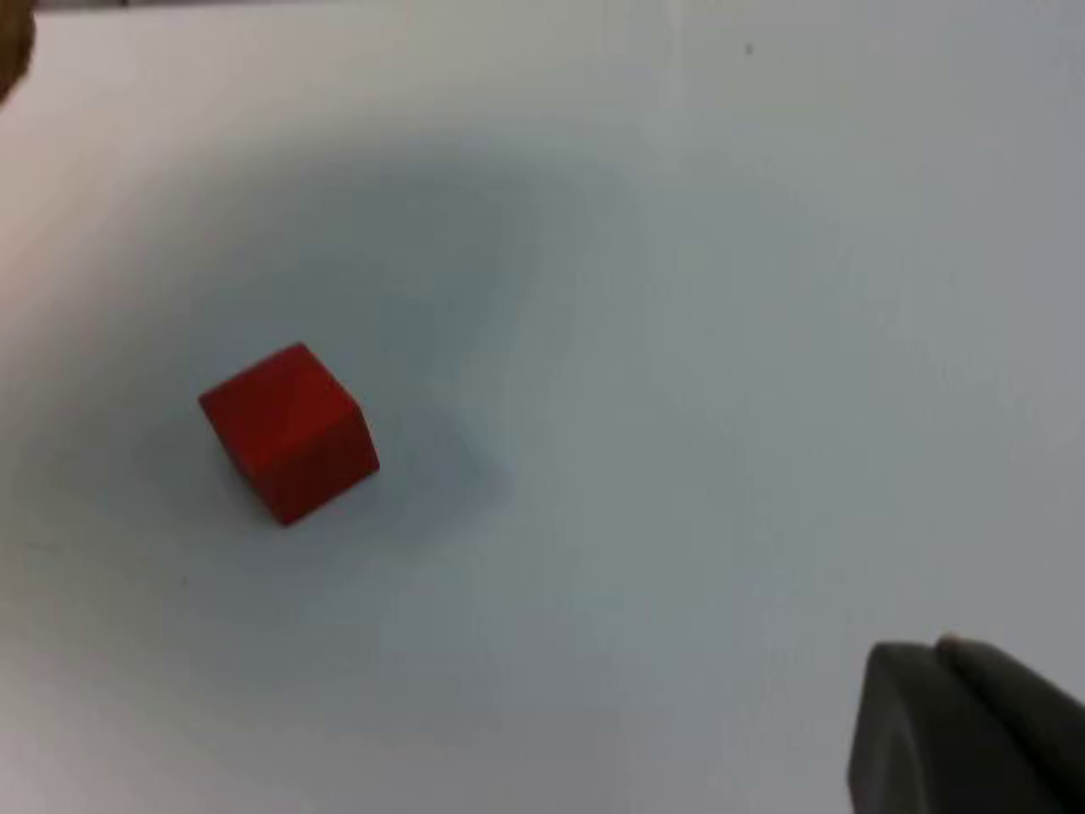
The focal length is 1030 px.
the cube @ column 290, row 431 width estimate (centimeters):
5.5
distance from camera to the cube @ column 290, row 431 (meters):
0.416
